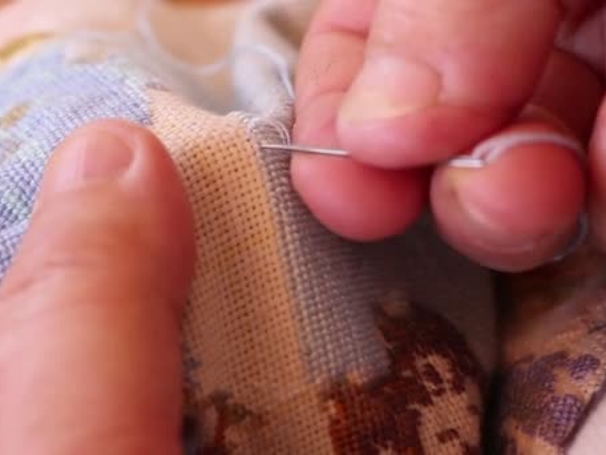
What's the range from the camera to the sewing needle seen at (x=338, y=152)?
17.8 centimeters

